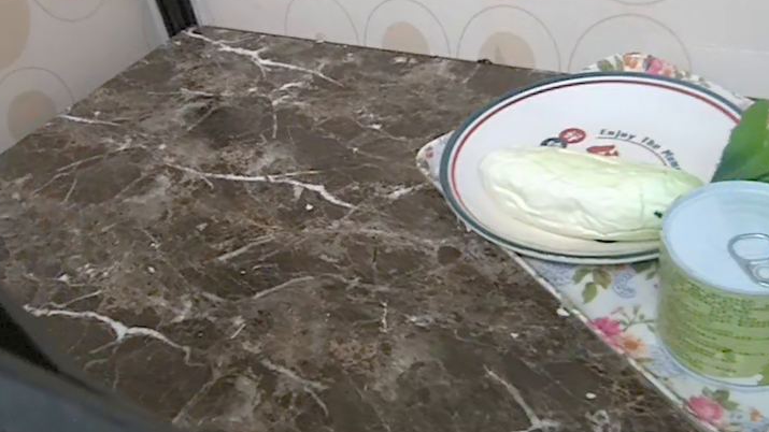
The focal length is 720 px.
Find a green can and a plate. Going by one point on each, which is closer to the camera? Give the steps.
Green can: at (752, 248), depth ≈ 32.9 cm
Plate: at (644, 118), depth ≈ 50.7 cm
Depths: 32.9 < 50.7
Answer: green can
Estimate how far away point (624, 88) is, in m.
0.526
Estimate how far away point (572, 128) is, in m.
0.521
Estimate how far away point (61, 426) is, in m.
0.085
